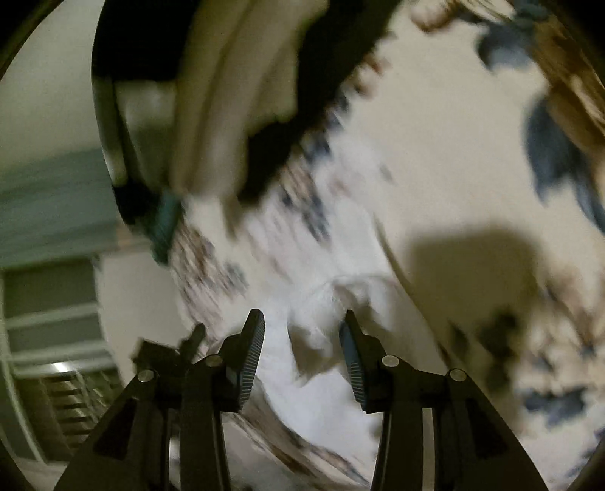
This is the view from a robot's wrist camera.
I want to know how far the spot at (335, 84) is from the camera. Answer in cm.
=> 16.8 cm.
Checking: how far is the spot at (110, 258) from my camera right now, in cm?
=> 124.1 cm.
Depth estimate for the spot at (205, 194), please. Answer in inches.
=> 10.4 in.
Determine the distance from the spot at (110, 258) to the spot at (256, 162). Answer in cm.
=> 160.1 cm.
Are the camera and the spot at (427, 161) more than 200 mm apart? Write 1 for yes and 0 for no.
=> 0
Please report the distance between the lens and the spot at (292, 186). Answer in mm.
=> 239 mm.
